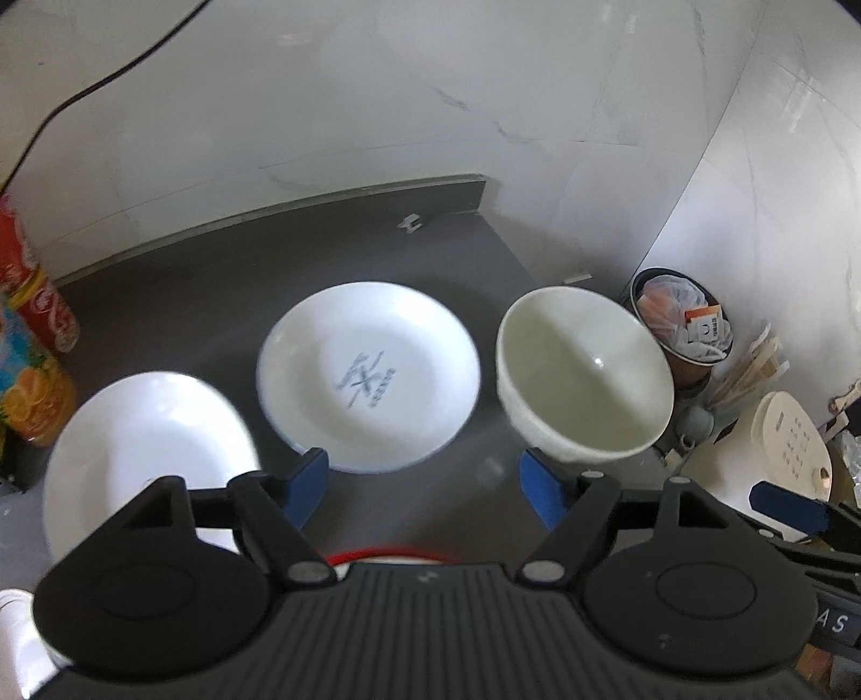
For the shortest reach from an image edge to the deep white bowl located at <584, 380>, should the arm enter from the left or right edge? right
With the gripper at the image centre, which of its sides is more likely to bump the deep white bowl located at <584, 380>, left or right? right
